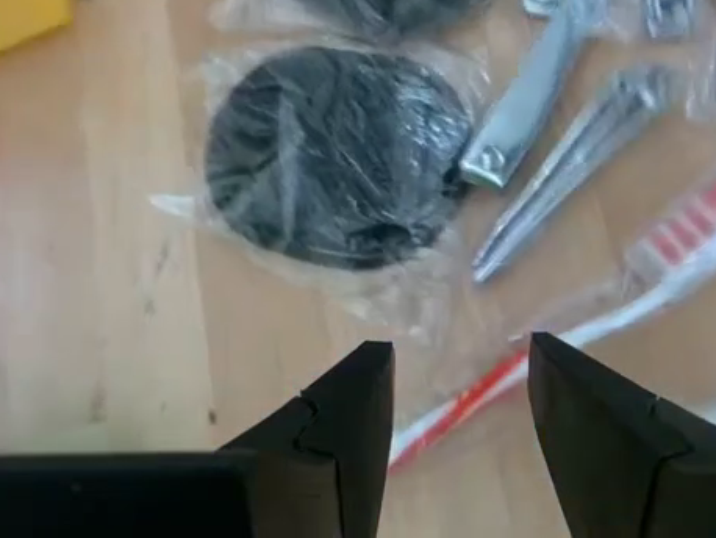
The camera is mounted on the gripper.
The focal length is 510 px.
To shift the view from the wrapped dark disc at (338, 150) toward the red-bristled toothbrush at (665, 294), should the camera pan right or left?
Right.

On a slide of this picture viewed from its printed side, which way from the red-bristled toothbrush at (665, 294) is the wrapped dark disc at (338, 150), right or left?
Left.

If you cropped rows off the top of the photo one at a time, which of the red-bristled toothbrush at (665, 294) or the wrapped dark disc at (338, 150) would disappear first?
The wrapped dark disc.

